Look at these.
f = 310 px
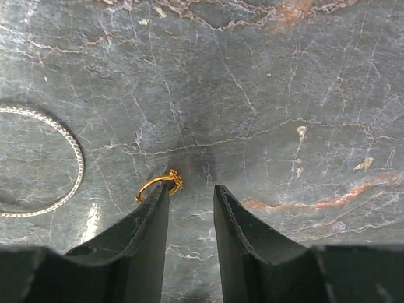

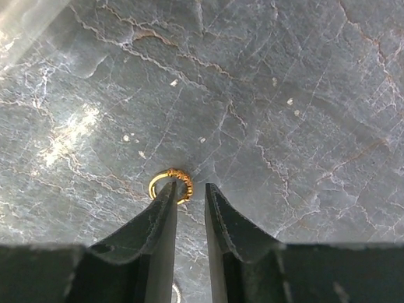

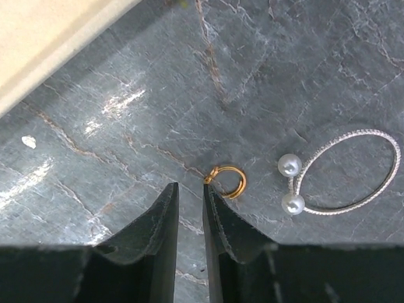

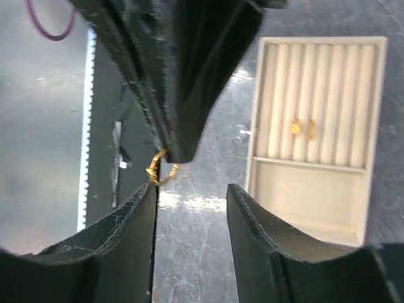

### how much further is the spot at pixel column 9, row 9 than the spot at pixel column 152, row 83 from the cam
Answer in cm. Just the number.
40.0

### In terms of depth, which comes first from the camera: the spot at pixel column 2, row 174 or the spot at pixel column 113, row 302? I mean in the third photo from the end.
spot at pixel column 113, row 302

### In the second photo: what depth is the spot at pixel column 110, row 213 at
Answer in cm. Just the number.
15.5

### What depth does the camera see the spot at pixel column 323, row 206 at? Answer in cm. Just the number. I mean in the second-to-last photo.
17.6

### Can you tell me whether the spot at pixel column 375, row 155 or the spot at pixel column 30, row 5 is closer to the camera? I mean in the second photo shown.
spot at pixel column 30, row 5

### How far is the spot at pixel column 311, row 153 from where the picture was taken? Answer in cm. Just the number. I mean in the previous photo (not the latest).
15.7

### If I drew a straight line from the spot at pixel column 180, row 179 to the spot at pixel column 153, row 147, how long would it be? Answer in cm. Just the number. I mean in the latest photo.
5.9

